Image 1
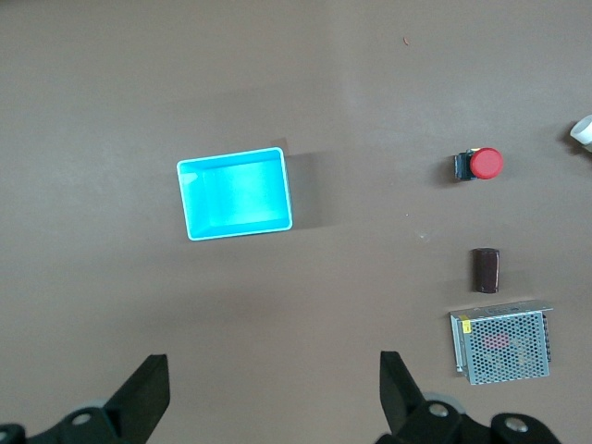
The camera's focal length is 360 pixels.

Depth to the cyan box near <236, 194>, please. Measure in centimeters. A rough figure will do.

Roughly 55 cm.

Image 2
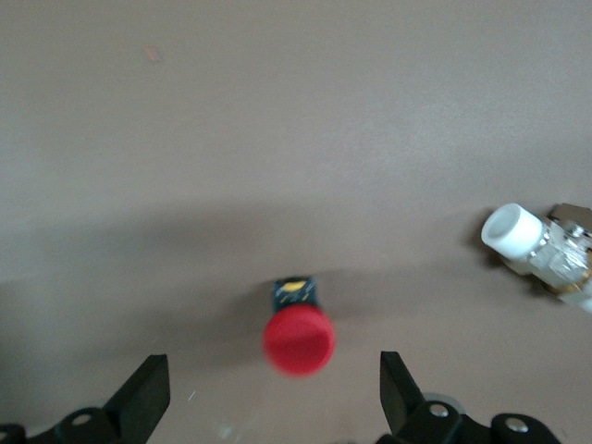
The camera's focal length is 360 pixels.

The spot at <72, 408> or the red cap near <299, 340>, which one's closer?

The red cap near <299, 340>.

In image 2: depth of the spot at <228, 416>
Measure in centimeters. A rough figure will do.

Roughly 28 cm.

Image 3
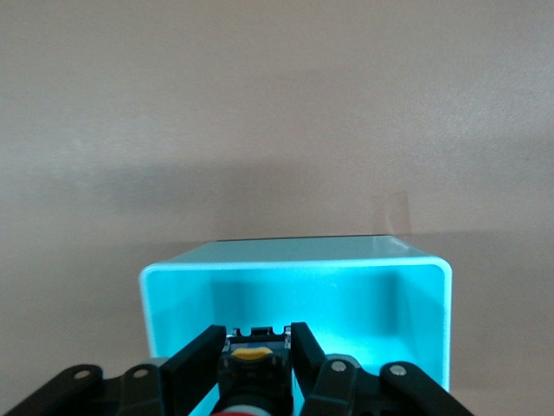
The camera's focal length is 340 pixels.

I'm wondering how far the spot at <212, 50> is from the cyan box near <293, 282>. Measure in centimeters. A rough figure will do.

Roughly 16 cm.

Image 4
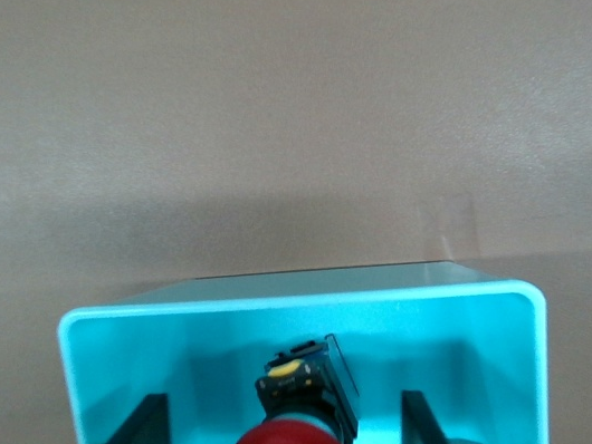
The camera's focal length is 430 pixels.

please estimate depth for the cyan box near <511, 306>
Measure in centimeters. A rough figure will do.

Roughly 13 cm.

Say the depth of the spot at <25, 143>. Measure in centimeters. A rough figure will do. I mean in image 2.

Roughly 25 cm.

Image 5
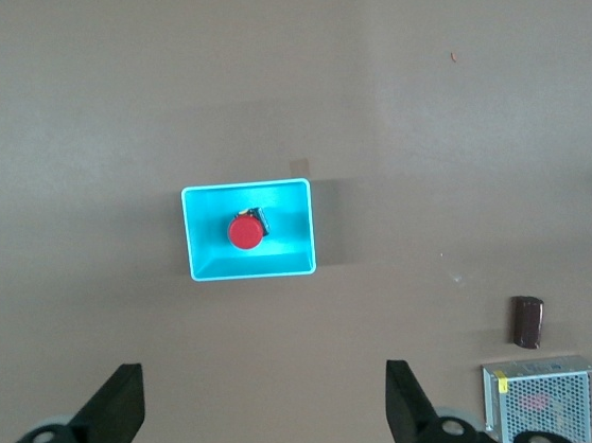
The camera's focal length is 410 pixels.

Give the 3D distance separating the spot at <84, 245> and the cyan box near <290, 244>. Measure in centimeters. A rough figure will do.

Roughly 28 cm.

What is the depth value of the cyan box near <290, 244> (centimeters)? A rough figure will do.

Roughly 54 cm.

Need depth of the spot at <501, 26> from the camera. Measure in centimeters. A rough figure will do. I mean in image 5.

Roughly 49 cm.

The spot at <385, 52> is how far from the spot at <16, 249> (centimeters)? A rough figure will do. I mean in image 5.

Roughly 55 cm.

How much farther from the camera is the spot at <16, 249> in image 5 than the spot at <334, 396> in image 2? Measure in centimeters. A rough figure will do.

28 cm.

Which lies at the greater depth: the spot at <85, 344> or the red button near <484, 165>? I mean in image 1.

The spot at <85, 344>.

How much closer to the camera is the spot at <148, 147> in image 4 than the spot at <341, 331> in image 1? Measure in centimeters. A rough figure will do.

36 cm.

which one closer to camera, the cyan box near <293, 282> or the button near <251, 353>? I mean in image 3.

The button.

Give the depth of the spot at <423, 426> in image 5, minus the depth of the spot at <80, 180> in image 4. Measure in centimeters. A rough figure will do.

-9 cm.

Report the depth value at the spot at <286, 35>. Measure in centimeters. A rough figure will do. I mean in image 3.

Roughly 21 cm.

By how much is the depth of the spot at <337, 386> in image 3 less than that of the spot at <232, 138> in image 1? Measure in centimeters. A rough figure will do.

45 cm.

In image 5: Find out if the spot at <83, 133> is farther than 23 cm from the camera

Yes.

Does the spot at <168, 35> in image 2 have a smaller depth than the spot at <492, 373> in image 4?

No.

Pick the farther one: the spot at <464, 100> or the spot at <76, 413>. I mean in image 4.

The spot at <464, 100>.

